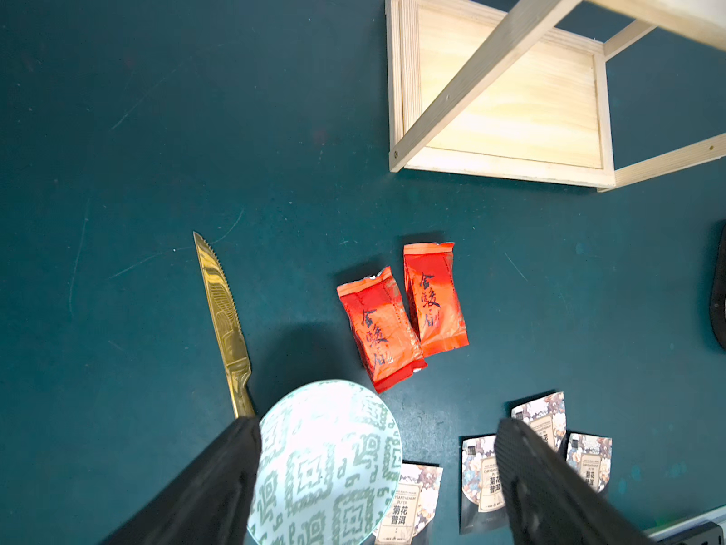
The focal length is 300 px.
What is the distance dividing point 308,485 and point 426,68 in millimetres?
380

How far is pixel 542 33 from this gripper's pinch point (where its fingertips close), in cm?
17.4

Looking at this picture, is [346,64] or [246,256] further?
[346,64]

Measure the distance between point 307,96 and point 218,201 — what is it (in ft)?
0.411

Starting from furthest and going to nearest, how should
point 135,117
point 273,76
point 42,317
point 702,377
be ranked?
1. point 702,377
2. point 273,76
3. point 135,117
4. point 42,317

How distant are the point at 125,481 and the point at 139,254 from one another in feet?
0.524

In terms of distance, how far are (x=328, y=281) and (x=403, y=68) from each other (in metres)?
0.211

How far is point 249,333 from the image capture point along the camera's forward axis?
0.269 metres

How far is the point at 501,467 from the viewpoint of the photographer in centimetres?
9.8

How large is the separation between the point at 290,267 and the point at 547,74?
1.211 ft

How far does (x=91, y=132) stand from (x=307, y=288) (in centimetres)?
20.1

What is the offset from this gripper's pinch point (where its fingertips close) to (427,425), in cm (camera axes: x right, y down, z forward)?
(6.0, 9.6, 21.3)

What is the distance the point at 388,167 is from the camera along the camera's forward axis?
311mm

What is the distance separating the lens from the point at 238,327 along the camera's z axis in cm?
26.6

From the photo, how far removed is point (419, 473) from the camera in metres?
0.301

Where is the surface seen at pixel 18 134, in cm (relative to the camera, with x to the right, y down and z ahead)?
(-25.2, -9.5, 23.4)

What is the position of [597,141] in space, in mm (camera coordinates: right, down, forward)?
(297, -155, 366)

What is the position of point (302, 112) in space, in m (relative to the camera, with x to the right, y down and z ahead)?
(-0.057, -0.142, 0.290)

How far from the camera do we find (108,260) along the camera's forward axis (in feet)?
0.804

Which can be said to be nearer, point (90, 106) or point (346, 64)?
point (90, 106)

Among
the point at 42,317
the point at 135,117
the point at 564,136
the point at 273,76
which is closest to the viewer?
the point at 42,317

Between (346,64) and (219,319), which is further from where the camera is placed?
(346,64)

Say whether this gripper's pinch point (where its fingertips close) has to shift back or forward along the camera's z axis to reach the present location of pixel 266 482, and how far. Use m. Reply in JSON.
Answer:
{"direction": "forward", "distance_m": 0.147}

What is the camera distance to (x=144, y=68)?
25.7 centimetres

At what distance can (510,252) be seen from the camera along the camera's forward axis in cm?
34.7

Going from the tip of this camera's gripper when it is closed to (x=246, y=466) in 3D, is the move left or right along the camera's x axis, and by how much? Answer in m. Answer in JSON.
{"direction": "left", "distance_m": 0.039}

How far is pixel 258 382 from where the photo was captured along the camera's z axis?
26.9 centimetres
